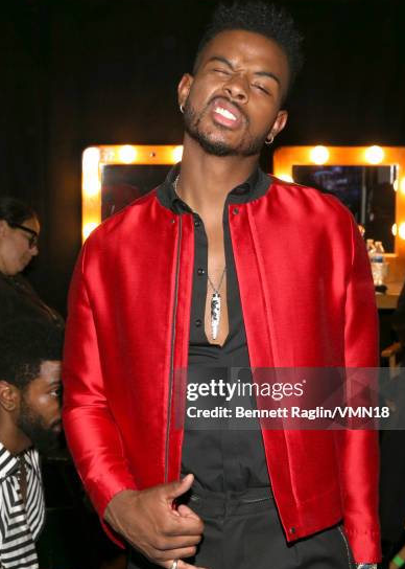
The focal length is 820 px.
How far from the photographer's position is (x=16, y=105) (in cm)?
516

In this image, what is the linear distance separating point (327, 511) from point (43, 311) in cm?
285

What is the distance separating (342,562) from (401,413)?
216 centimetres

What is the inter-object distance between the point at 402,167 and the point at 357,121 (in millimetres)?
416

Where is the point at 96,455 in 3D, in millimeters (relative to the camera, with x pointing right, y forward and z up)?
(-195, 1518, -315)

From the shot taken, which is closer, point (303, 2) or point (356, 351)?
point (356, 351)

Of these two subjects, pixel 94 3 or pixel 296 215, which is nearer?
pixel 296 215

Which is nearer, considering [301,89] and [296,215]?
[296,215]

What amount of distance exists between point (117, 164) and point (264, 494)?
4012 mm

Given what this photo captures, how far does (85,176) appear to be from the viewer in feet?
17.1

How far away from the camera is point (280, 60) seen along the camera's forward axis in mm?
1645

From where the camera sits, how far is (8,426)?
2.36m

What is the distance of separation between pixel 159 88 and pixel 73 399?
3.82 m

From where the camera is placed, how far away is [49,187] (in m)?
5.23

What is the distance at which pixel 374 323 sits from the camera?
62.3 inches

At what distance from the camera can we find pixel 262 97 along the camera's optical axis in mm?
1614

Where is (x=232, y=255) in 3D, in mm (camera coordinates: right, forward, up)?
(57, 1580, 55)

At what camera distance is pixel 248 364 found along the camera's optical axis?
150 cm

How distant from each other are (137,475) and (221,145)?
25.4 inches

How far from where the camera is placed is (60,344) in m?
2.61

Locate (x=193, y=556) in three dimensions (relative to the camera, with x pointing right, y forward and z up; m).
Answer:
(-0.02, 1.47, -0.49)
